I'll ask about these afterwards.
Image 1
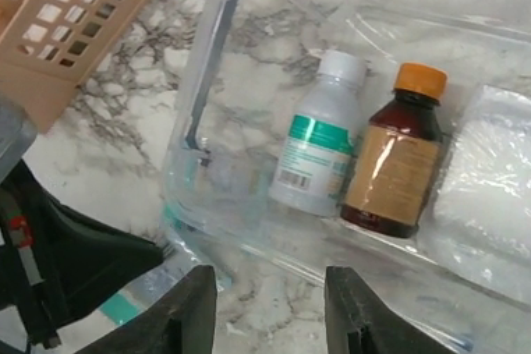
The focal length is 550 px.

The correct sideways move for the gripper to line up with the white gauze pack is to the right.
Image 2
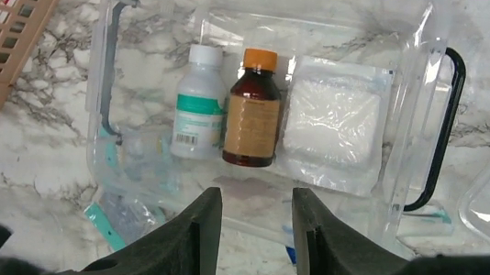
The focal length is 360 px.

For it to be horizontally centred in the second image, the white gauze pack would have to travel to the left.
